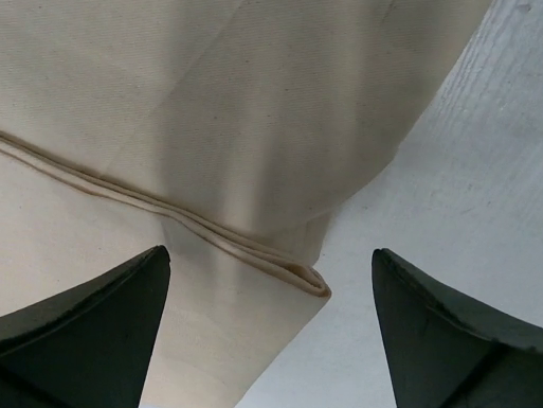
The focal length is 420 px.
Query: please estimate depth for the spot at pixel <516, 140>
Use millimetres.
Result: 157 mm
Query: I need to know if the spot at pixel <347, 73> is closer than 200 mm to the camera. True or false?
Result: true
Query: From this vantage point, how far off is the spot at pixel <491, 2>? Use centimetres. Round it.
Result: 13 cm
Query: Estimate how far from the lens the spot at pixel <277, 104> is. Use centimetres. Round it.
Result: 16 cm
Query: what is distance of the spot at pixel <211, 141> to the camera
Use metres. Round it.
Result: 0.17 m
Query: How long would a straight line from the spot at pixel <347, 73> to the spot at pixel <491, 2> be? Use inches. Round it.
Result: 2 in
